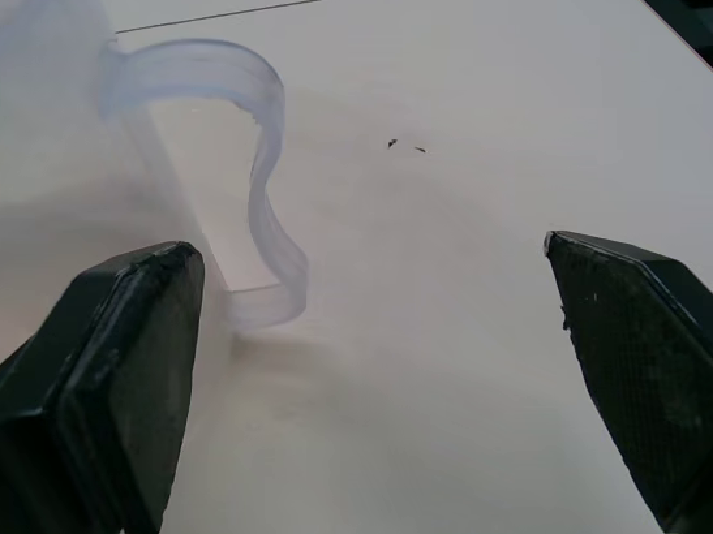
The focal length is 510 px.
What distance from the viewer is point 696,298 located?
0.217 feet

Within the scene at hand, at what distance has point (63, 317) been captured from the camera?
63 millimetres

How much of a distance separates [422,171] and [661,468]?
0.442 ft

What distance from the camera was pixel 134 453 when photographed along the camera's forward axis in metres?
0.064

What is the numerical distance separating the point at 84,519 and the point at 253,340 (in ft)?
0.293

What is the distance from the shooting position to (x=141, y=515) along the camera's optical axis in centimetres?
6.6

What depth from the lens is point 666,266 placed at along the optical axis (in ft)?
0.235

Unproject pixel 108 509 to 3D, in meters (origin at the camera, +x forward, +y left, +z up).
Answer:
(0.063, 0.031, -0.030)

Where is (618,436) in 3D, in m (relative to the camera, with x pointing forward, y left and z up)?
(0.078, -0.040, -0.026)

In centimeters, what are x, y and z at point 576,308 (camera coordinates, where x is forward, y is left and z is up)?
(9.1, -3.9, -0.7)

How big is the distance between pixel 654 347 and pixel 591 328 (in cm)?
1.7

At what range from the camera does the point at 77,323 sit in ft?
0.202

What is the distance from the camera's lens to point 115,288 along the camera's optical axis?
0.222ft

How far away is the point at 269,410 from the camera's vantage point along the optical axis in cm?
14.1

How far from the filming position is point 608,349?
0.261 feet
